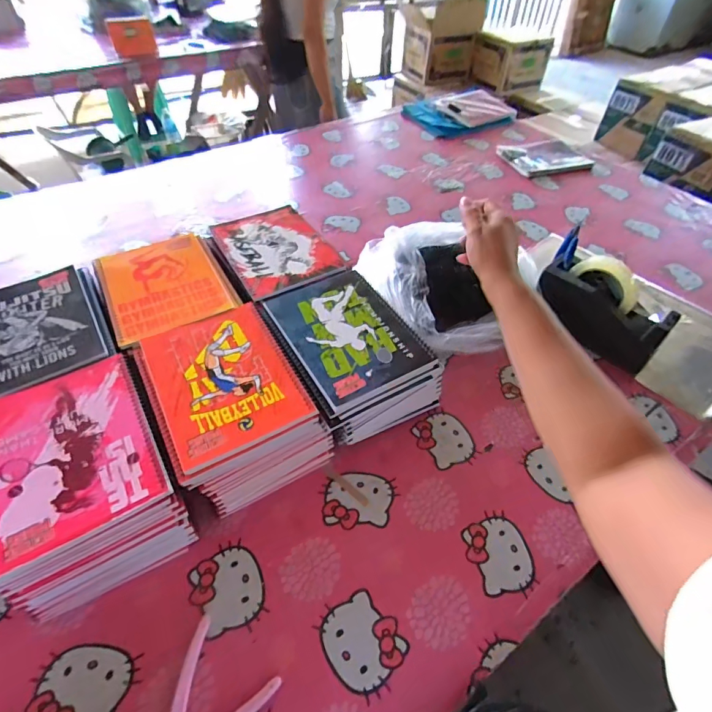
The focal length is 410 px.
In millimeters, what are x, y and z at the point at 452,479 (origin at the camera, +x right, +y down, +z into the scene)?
(124, 159, 532)

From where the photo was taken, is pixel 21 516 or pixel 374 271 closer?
pixel 21 516

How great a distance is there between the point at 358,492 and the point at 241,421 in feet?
0.58

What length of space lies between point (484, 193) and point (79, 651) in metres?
1.09

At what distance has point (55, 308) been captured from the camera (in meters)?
0.55

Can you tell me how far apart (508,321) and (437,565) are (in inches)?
11.16

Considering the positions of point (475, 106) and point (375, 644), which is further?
point (475, 106)

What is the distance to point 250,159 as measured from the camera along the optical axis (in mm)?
1088

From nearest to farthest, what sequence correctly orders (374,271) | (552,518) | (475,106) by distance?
(552,518) → (374,271) → (475,106)

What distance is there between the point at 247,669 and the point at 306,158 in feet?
3.54

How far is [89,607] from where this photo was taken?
0.45 metres

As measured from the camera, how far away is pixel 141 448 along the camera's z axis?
423mm

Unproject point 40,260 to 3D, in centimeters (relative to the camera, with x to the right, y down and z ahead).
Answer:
(-62.0, -18.8, 81.2)

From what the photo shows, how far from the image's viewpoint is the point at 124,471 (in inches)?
16.06

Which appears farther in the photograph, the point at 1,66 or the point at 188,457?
the point at 1,66

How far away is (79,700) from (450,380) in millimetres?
548

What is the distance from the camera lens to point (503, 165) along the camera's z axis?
3.591ft

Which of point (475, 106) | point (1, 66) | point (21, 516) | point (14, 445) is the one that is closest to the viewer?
point (21, 516)

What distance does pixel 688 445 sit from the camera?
0.58m

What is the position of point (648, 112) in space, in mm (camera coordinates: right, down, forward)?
(1381, -1150, 1951)

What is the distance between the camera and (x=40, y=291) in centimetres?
56.4

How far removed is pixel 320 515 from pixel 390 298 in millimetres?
365

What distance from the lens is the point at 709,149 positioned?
149.0cm
